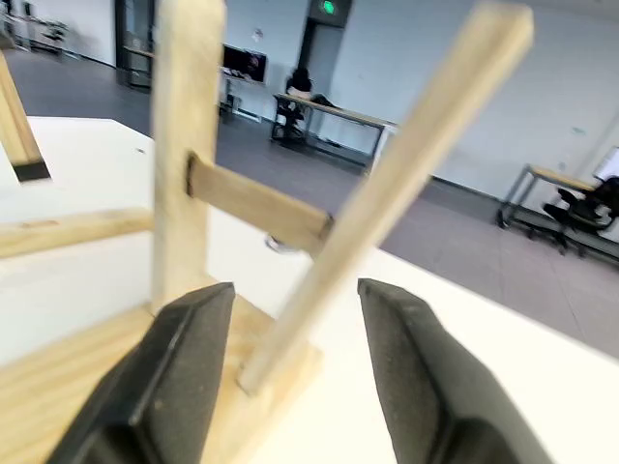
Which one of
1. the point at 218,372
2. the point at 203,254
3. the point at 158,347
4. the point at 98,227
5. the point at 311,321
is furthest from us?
the point at 98,227

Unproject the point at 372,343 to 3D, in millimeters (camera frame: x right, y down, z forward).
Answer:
(20, 27, 90)

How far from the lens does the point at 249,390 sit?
19.6cm

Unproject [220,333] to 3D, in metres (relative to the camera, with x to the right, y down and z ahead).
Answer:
(-0.026, 0.024, 0.088)

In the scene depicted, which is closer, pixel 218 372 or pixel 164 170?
pixel 218 372

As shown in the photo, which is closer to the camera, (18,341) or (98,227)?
(18,341)

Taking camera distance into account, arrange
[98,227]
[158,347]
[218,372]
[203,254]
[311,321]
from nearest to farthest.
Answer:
[158,347] → [218,372] → [311,321] → [203,254] → [98,227]

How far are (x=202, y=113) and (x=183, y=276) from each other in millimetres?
120

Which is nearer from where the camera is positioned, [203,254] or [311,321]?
[311,321]

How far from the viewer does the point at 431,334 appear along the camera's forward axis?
0.07 metres

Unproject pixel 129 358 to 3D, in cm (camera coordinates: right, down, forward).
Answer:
(-3.6, 2.1, 6.0)

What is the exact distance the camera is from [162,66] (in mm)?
156

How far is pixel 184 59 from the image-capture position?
0.16 m

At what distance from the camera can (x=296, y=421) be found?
0.688 feet

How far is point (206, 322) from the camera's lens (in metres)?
0.08

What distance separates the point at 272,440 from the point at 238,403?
0.04 meters

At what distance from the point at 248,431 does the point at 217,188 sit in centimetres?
15.1

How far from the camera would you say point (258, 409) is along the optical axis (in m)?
0.19

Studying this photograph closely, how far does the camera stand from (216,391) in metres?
0.09

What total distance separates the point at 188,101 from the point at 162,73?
0.02m

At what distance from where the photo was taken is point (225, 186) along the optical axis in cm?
17.9

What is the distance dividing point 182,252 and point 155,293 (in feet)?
0.14

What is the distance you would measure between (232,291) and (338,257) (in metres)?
0.06
